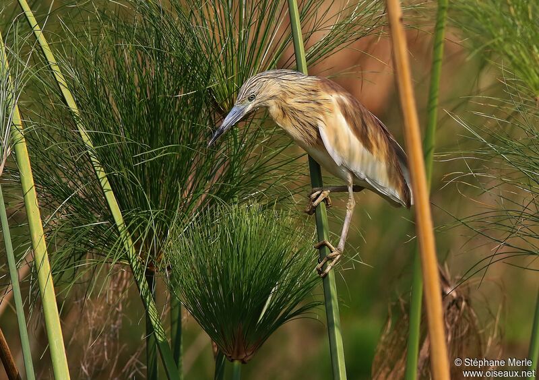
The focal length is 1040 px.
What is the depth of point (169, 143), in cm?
126.9
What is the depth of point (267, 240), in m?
1.175
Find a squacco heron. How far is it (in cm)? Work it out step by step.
Position in the image: (328, 139)
Edges: (257, 74), (409, 205)
Apparent size = √((409 - 257)² + (205 - 74)²) = 201 px
True size ≈ 24.5 cm
Distance from the camera = focal length · true size / apparent size = 1040 · 24.5 / 201 = 126.8 cm
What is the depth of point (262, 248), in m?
1.173
